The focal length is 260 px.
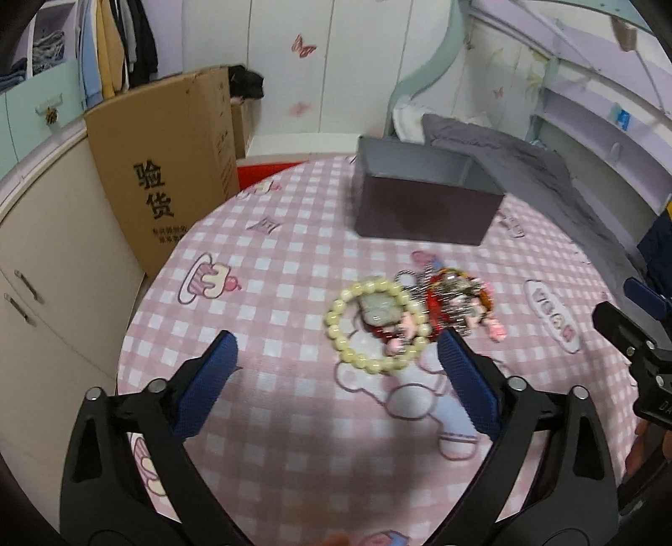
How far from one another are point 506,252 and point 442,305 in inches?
5.45

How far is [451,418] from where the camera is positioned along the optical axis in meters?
0.130

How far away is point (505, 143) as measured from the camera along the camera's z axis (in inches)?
42.27

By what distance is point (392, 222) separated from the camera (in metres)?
0.230

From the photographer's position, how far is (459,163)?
0.903 ft

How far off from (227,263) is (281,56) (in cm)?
125.9

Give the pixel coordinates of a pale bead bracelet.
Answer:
(375, 326)

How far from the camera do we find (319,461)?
11.0cm

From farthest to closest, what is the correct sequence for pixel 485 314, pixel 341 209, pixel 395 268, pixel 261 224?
pixel 341 209
pixel 261 224
pixel 395 268
pixel 485 314

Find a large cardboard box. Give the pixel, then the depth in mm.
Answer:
(168, 168), 622 mm

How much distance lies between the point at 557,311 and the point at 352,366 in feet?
0.734

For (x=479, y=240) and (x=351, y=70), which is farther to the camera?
(x=351, y=70)

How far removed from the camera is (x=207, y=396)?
78mm

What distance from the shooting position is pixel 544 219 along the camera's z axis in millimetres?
324

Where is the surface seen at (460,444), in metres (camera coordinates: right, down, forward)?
(0.075, 0.115, 0.116)

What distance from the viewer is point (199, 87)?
488mm

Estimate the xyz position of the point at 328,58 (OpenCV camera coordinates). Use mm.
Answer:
(-47, -991, 1011)

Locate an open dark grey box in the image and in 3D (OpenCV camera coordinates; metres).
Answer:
[424, 200], at (0.074, -0.050, 0.210)

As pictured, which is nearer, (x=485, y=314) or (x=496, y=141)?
(x=485, y=314)

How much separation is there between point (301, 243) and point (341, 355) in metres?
0.109
